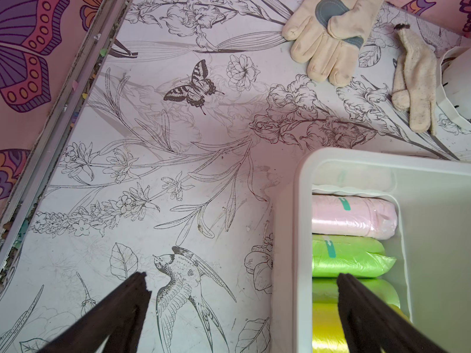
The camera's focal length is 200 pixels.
Straight-line range from the fingertips to the off-white rectangular plastic storage box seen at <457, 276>: 0.27 m.
Relative to the jaws, the side-to-side position of the green roll seen at <342, 254> is 0.12 m right.
Measured along the approach axis, the fingertips are short of the green roll seen at <342, 254> by 0.12 m.
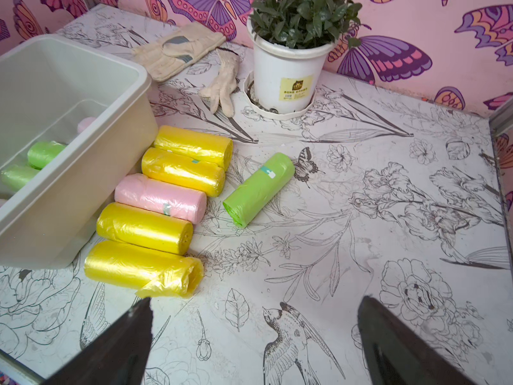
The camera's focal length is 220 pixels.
Straight-line range from the fingertips to the pale green roll seen at <16, 175>: 0.43 m.
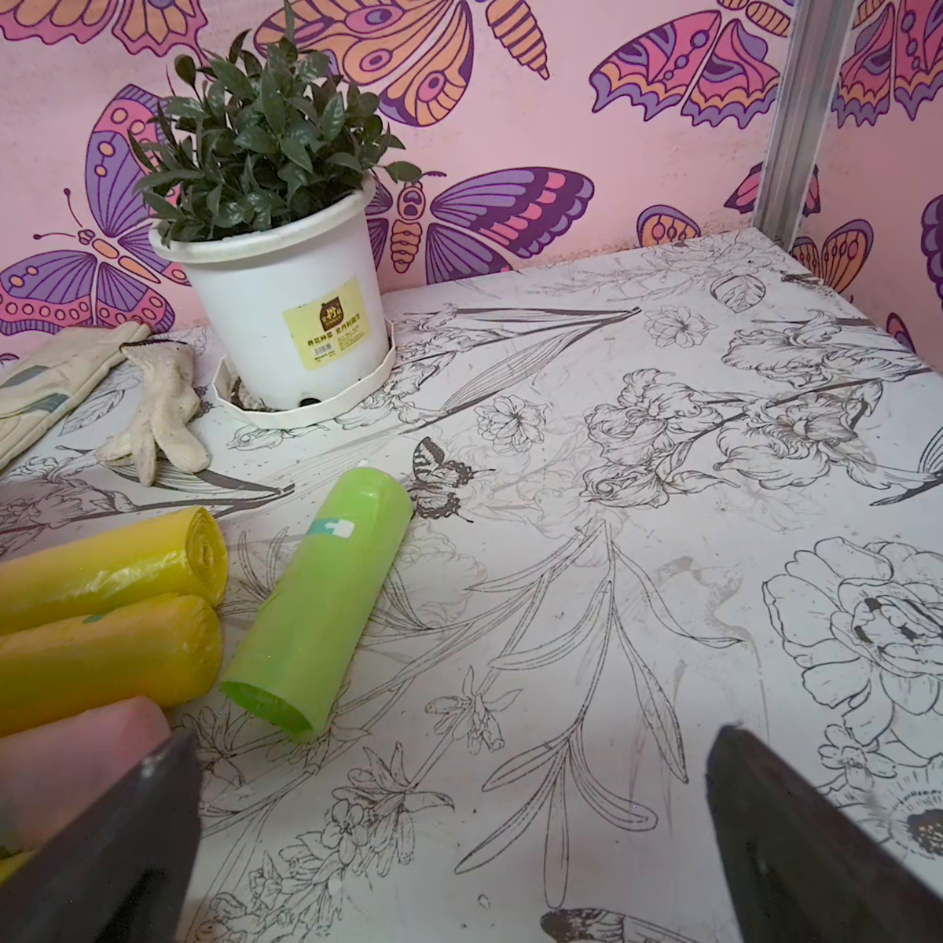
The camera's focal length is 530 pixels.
Straight-line range from the fingertips to the pink roll seen at <25, 780>: 0.22 m.
